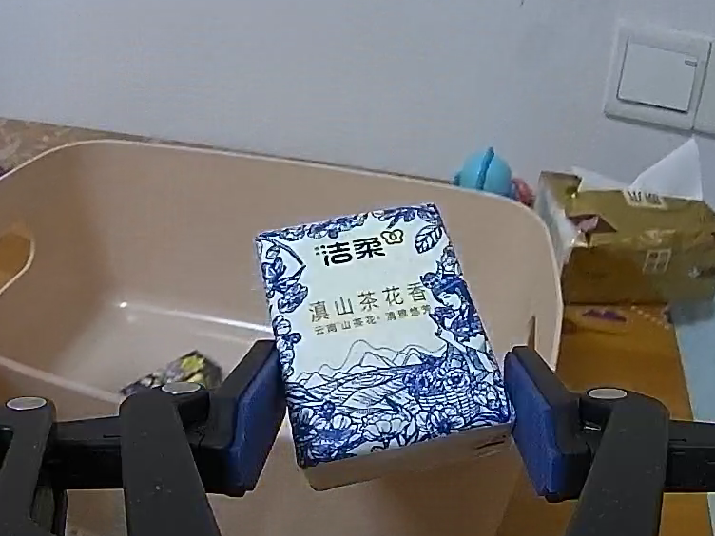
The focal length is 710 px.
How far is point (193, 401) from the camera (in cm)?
10.0
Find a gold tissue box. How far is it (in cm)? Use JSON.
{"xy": [642, 243], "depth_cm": 48.4}
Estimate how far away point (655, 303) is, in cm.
51.1
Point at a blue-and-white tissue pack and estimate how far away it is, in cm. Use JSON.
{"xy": [385, 338], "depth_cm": 13.8}
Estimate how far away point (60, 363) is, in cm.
39.4
